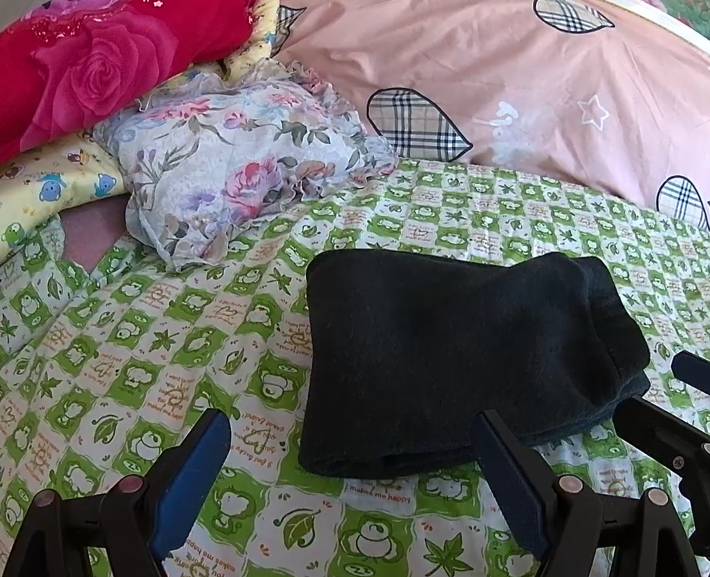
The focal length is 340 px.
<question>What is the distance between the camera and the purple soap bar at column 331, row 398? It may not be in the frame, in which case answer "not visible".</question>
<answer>not visible</answer>
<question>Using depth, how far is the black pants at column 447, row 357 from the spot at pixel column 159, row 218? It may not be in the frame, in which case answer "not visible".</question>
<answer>33.3 cm</answer>
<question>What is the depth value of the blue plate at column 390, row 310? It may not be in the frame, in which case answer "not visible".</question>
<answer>not visible</answer>
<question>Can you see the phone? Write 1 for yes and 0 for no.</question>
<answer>0</answer>
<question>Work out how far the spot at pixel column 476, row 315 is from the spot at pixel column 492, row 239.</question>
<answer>22.3 cm</answer>
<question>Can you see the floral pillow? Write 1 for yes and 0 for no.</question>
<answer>1</answer>
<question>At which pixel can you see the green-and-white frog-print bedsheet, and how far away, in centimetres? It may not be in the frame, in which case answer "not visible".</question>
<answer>column 135, row 345, 24.1 cm</answer>
